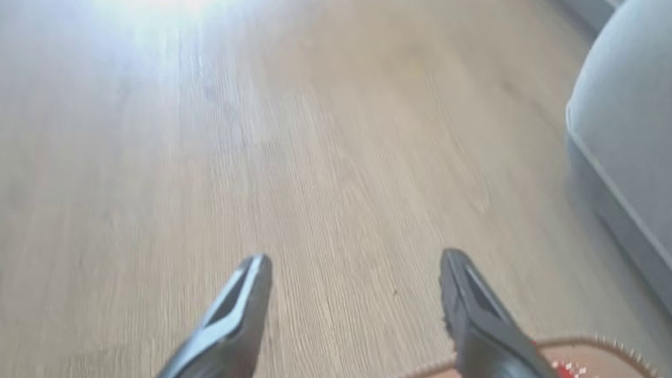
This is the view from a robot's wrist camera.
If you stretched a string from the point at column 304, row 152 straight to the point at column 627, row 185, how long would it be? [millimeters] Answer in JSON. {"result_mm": 495}
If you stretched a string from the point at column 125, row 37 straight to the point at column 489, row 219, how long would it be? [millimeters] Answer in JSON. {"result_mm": 927}
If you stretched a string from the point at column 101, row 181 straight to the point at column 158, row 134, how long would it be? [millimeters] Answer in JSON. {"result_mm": 131}
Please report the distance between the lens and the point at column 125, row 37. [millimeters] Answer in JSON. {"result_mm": 1043}
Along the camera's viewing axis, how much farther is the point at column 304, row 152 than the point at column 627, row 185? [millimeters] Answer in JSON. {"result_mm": 288}
